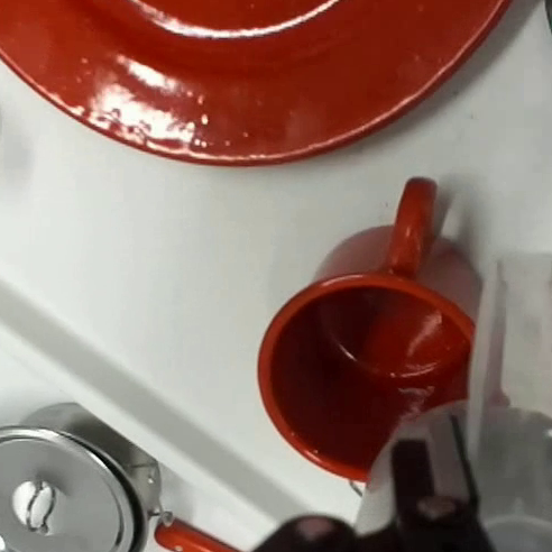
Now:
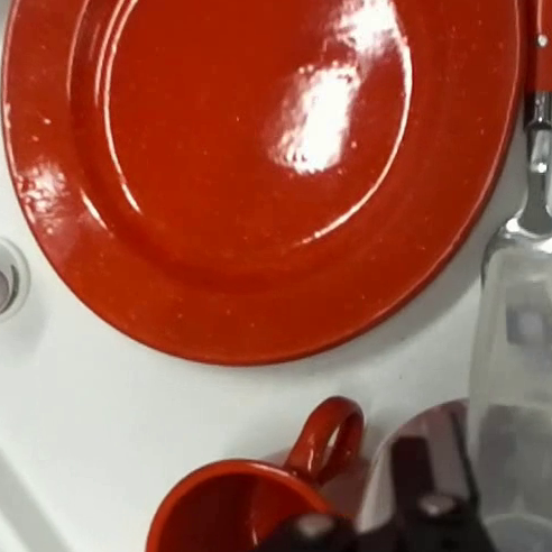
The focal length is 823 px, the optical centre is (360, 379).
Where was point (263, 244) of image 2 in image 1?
[276, 10]
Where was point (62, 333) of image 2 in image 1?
[59, 159]
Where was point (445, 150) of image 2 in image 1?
out of view
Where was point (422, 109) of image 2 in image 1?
out of view
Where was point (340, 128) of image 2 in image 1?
out of view
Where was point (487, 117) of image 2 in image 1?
out of view
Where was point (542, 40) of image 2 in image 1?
out of view
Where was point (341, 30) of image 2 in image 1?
out of view
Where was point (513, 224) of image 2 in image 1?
out of view
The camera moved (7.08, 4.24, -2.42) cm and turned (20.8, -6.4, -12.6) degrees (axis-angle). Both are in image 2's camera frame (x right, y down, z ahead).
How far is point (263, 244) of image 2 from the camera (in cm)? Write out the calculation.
Same point in image 1: (276, 10)
Lens distortion: small
Without the rotation = (276, 10) rotated by (-20.8, 6.4, 12.6) degrees = (416, 330)
Disparity in x = 416 - 263 = 153 px
Pixels from centre = 416 - 360 = 56 px
Depth = (focal length × move right - pixels from centre × move ahead) / disparity = (823 × 7.08 - 56 × (-2.42)) / 153 = (5826.84 - (-135.52)) / 153 = 5962.36 / 153 = 39.0 cm
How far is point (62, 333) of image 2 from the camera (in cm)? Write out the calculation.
Same point in image 1: (59, 159)
Lens distortion: small
Without the rotation = (59, 159) rotated by (-20.8, 6.4, 12.6) degrees = (189, 417)
Disparity in x = 189 - 62 = 127 px
Pixels from centre = 189 - 360 = -171 px
Depth = (focal length × move right - pixels from centre × move ahead) / disparity = (823 × 7.08 - (-171) × (-2.42)) / 127 = (5826.84 - 413.82) / 127 = 5413.02 / 127 = 42.6 cm
